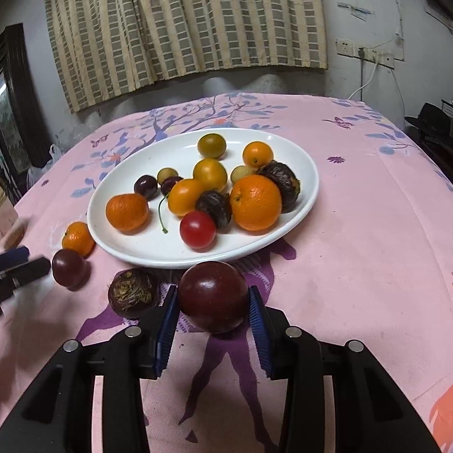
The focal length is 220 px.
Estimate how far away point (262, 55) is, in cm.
68.8
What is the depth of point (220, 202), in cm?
16.6
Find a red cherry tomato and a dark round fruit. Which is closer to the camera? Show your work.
Red cherry tomato: at (198, 231), depth ≈ 16.3 cm
Dark round fruit: at (212, 288), depth ≈ 10.1 cm
Compare the depths: 10.1 < 16.3
Closer: dark round fruit
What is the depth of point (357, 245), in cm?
15.7
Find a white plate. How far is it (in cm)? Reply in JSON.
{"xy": [150, 247], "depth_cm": 19.0}
